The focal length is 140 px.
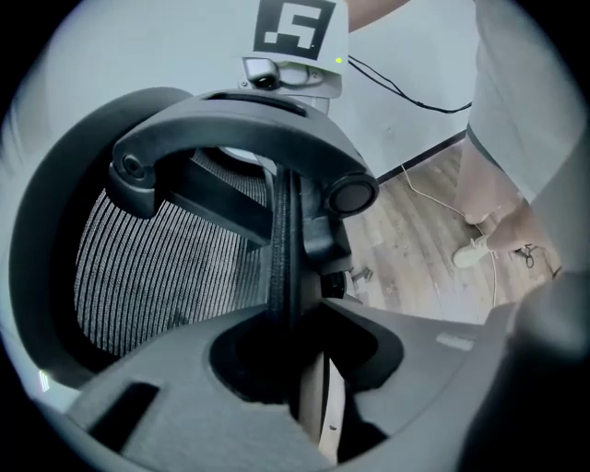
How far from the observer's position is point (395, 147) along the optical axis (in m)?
0.72

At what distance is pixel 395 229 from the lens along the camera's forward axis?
33.11 inches

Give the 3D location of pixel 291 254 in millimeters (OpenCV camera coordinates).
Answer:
(-3, 11, 75)

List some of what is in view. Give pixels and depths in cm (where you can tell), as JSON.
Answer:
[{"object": "curved black bar", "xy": [248, 128], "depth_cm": 5.0}, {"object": "mesh", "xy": [156, 268]}]

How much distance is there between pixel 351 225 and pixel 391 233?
0.32 meters

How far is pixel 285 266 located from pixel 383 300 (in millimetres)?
969

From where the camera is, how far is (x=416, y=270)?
678mm

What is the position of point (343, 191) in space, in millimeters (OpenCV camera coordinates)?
(23, -22, 66)

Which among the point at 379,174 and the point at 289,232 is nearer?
the point at 289,232

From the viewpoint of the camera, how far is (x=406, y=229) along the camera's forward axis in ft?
2.60

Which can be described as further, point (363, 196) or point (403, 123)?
point (403, 123)

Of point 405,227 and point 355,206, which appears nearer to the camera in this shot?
point 355,206

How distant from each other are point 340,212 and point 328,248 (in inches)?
0.83

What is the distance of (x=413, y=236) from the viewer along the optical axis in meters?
0.74

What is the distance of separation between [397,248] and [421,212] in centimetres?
29.6

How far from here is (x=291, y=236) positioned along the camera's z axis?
78 millimetres

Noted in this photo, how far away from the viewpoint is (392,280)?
2.504 ft

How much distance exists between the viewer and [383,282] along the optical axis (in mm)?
795
